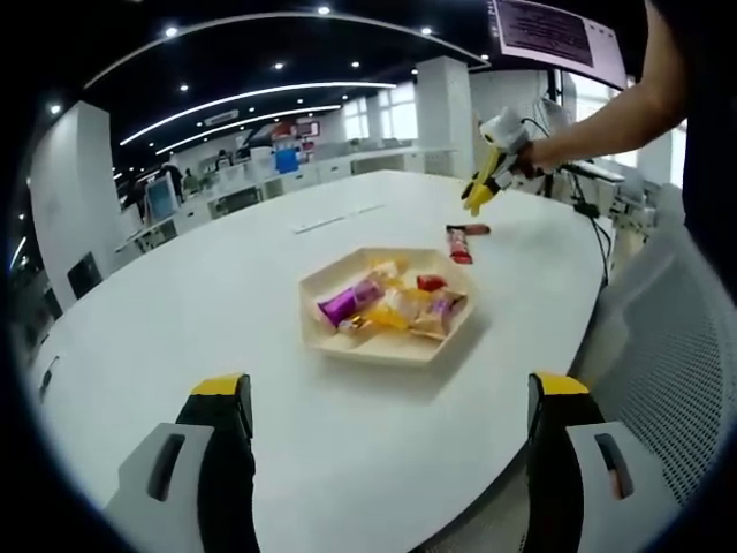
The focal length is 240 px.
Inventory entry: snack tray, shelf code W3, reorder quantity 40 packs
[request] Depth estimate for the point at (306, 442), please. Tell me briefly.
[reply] About 15.5 centimetres.
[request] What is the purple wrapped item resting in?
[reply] The pale tray
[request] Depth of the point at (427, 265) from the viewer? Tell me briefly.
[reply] Approximately 34.8 centimetres.
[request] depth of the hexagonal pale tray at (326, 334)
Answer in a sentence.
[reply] I'd estimate 25.4 centimetres.
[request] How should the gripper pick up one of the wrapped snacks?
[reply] Gently, without crushing it
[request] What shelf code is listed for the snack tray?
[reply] W3
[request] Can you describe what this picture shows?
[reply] A gripper's wide-angle camera looks over a white table holding a pale tray of wrapped snacks, while a person's arm holds another yellow-tipped gripper near some red packets in an open office.
